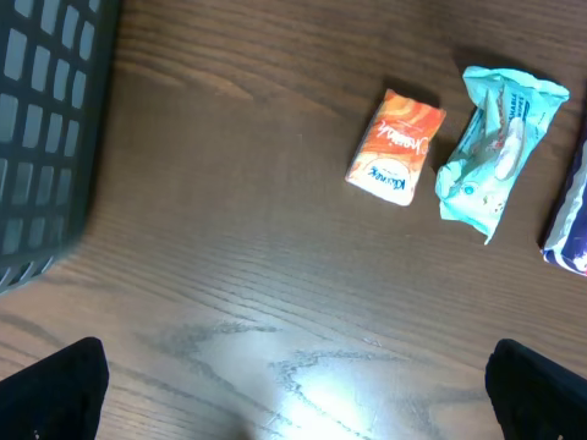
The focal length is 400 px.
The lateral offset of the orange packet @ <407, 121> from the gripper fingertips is 80 mm right.
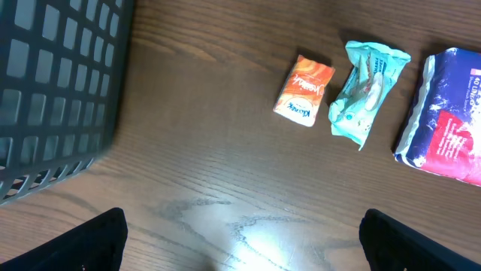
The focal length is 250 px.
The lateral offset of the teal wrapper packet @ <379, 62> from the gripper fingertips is 154 mm right.
